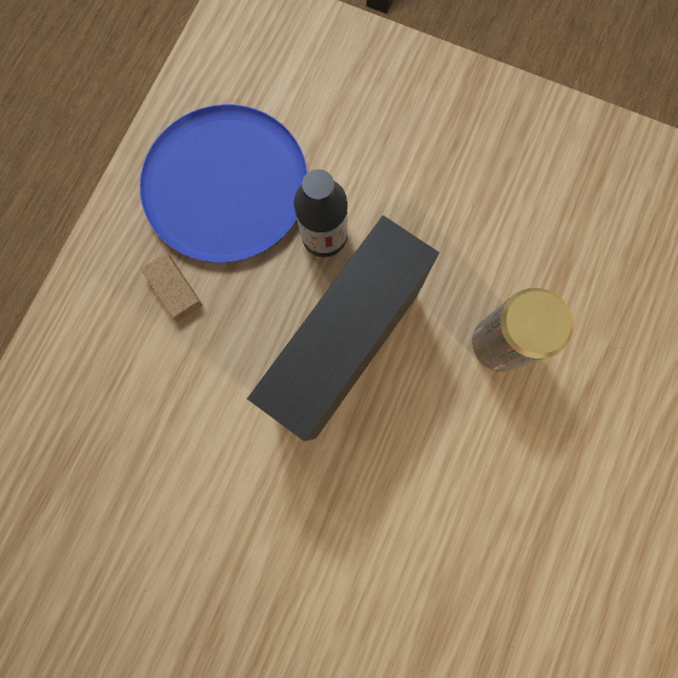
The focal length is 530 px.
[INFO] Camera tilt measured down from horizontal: 80°
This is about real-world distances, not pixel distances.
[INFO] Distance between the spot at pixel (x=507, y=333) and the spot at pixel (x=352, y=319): 14.4 cm
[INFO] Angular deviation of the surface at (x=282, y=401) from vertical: 90°
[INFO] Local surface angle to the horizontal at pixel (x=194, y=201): 0°
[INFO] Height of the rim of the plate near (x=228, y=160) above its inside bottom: 1.2 cm
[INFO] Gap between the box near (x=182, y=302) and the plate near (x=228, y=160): 0.9 cm
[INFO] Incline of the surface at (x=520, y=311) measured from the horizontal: 0°
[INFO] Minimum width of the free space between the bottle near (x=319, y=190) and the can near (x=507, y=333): 17.9 cm
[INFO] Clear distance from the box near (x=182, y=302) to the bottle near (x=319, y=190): 13.6 cm
